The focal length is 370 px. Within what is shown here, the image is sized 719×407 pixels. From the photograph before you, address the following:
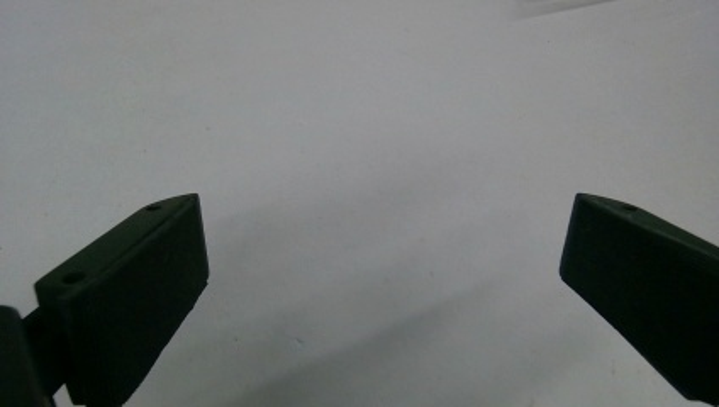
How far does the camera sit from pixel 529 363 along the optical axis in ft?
0.42

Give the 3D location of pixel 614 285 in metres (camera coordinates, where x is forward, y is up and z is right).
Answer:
(0.080, -0.018, 0.056)

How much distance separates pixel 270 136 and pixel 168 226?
0.305 ft

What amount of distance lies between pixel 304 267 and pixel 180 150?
73mm

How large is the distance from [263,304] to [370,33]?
0.15 m

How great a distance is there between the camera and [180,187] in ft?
0.47

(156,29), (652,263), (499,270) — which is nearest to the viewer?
(652,263)

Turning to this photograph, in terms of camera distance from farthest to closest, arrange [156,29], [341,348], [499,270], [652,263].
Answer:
[156,29]
[499,270]
[341,348]
[652,263]

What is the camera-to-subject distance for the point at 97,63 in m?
0.17

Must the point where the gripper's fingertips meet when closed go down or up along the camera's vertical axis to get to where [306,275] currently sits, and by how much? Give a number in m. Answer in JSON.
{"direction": "down", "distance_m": 0.024}

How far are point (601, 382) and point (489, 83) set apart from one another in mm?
143

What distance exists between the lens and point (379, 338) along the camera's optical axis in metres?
0.12

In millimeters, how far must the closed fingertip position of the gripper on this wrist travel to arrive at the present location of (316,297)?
44

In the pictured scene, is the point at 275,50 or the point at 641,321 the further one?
the point at 275,50

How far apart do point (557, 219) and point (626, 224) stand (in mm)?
86

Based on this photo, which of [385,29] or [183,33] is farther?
[385,29]

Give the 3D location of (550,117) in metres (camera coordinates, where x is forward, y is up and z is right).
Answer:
(0.187, 0.044, 0.097)

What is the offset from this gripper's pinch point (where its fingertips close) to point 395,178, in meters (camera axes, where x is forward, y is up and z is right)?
(0.046, 0.013, 0.006)

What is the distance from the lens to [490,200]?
6.21 inches

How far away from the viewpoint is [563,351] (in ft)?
0.43

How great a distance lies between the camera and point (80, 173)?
14.1cm

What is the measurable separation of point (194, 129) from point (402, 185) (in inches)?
3.64

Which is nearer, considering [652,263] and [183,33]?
[652,263]

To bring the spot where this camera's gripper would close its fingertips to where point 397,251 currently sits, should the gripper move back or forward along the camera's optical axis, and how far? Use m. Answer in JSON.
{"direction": "forward", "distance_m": 0.030}

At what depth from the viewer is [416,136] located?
0.17 meters

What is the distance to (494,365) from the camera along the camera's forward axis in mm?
125

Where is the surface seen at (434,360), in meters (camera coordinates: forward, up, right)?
(0.124, -0.053, 0.025)
